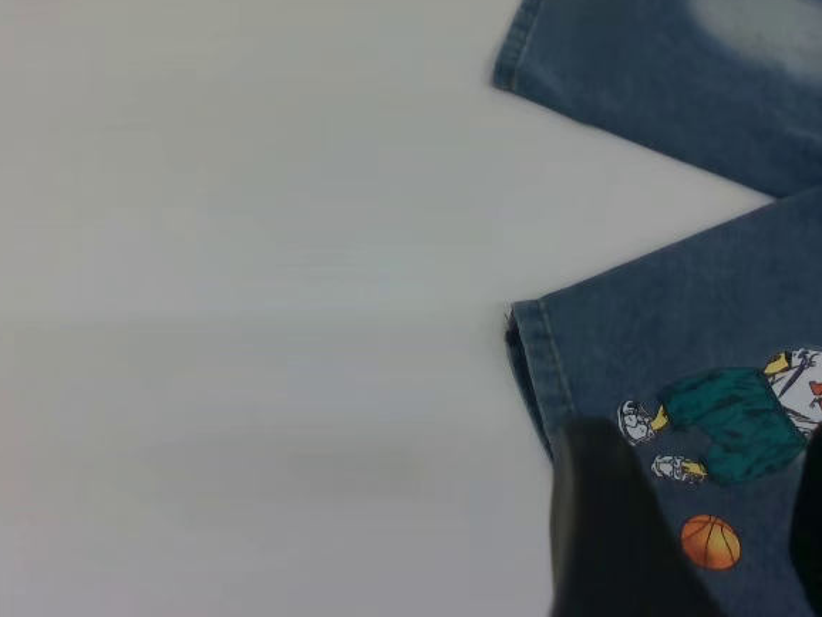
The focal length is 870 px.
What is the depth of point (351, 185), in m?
0.56
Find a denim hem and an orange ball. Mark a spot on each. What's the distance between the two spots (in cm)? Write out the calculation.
Denim hem: pixel (535, 360), depth ≈ 46.9 cm
Orange ball: pixel (711, 545), depth ≈ 42.1 cm
Offset across the image ≈ 11.3 cm
Depth offset = 46.9 − 42.1 = 4.8 cm
Straight-line distance = √(offset across the image² + depth offset²) = √(11.3² + 4.8²) = 12.3 cm
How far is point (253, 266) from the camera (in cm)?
51.7
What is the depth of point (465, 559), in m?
0.42
